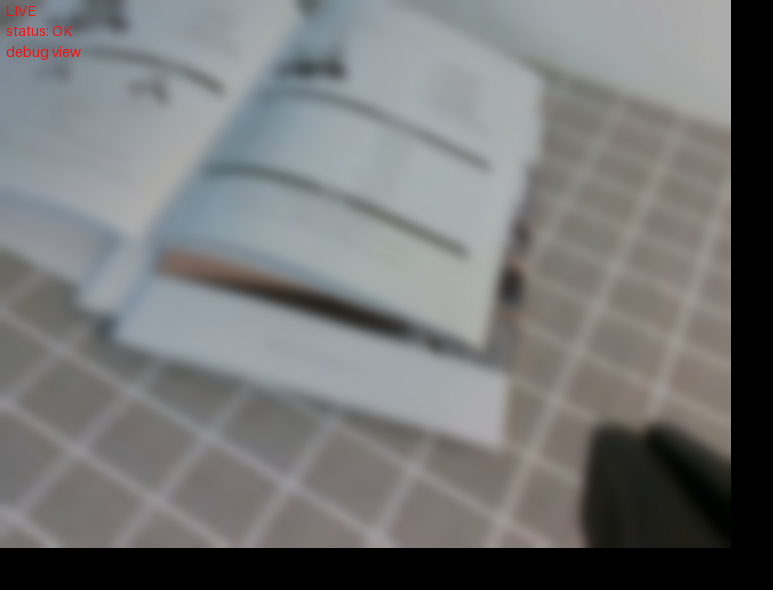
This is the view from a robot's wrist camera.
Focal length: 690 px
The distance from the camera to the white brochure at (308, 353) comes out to 37.4 cm.
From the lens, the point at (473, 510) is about 34.4 cm away.
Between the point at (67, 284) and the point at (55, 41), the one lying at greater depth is the point at (55, 41).
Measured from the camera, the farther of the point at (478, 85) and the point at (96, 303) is the point at (478, 85).
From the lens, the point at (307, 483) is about 34.3 cm away.
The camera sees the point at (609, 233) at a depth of 47.9 cm.
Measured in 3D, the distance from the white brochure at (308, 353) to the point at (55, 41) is 34.2 cm.
